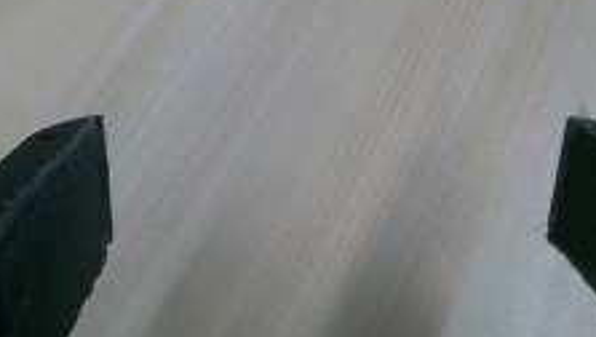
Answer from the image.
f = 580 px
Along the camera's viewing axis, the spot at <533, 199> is 145 mm out.
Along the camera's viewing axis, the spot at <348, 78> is 154 mm out.
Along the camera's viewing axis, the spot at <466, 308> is 133 mm out.
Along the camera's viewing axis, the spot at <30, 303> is 70 mm out.
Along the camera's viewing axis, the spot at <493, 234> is 141 mm out.
